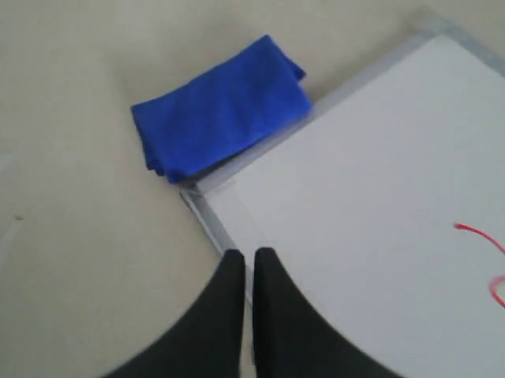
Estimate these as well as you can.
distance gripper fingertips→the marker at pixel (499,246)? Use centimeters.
24.3 centimeters from the fingertips.
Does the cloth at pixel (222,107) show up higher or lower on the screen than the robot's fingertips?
In the camera image, the cloth at pixel (222,107) appears higher than the robot's fingertips.
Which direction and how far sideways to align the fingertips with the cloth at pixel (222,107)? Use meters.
Around 0.022 meters to the left.
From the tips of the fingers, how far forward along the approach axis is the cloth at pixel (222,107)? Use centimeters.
Approximately 23.1 centimeters.
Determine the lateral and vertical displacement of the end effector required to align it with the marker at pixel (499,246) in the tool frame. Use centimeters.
It's 18.0 centimeters to the right and 7.6 centimeters down in the gripper's frame.
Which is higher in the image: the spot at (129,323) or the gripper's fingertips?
In the image, the gripper's fingertips appear higher than the spot at (129,323).
